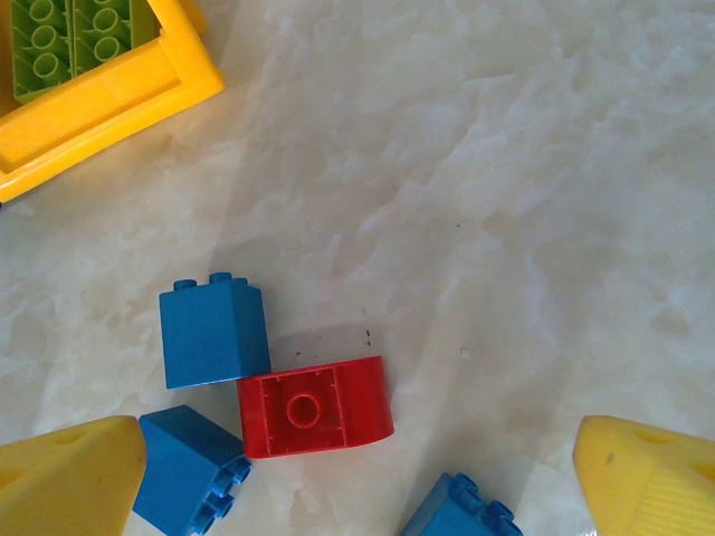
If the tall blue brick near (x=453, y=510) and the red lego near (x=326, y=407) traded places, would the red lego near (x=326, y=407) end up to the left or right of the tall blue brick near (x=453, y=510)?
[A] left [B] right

[B]

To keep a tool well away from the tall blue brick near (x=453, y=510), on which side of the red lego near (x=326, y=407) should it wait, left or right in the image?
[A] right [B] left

[B]

